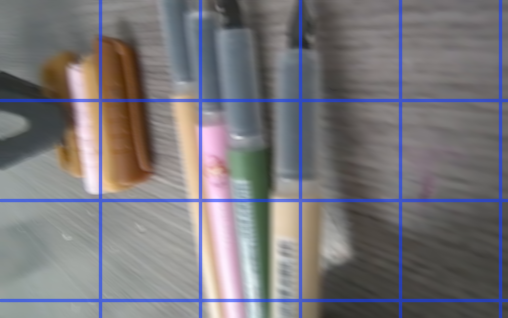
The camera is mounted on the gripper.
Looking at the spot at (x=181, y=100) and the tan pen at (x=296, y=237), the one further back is the spot at (x=181, y=100).
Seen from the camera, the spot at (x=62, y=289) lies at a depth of 299 mm.
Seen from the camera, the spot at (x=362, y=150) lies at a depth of 79 mm.
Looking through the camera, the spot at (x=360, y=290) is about 88 mm away.
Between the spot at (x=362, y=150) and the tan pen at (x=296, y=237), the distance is 25 mm.
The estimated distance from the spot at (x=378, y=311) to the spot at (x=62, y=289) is 287 mm.
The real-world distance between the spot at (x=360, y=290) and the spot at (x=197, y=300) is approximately 82 mm.
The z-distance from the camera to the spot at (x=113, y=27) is 154 mm.
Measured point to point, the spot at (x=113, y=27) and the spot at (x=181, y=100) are 67 mm apart.
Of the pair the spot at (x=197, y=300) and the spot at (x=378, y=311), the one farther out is the spot at (x=197, y=300).
